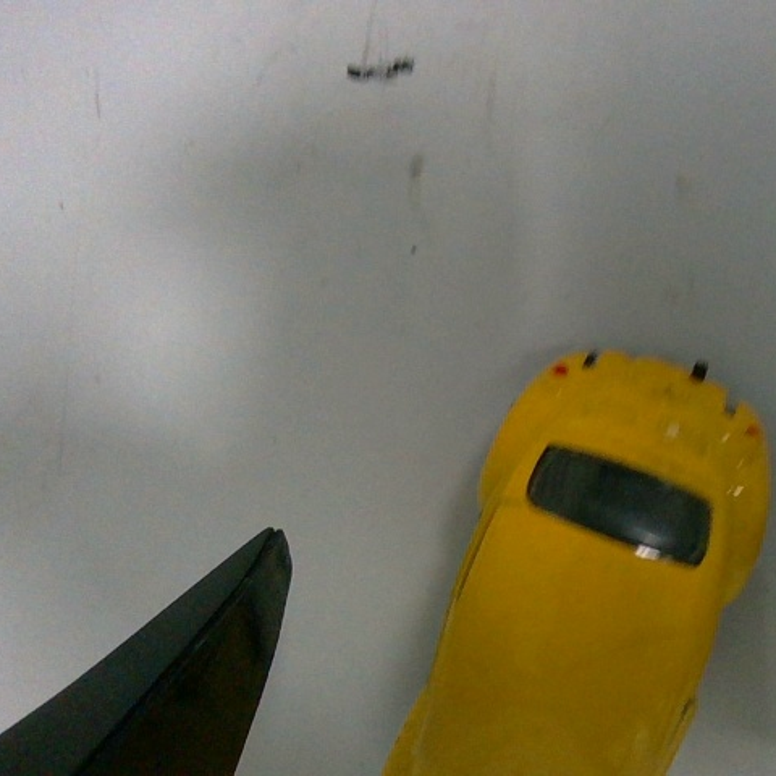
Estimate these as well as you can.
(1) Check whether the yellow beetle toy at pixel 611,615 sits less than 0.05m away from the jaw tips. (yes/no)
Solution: yes
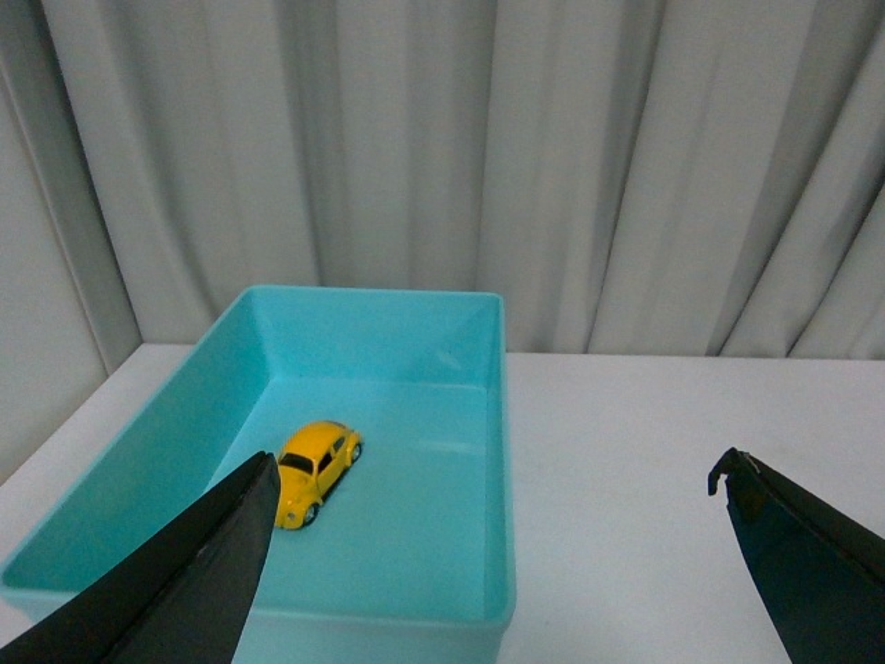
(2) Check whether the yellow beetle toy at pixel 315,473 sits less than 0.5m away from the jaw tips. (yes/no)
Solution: yes
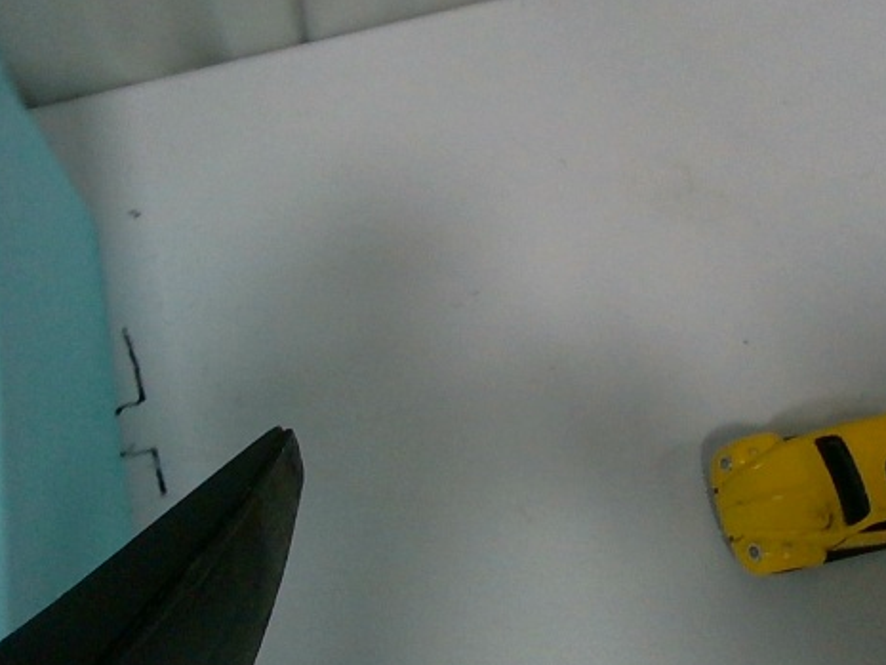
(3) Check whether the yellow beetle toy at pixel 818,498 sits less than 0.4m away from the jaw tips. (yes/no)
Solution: yes
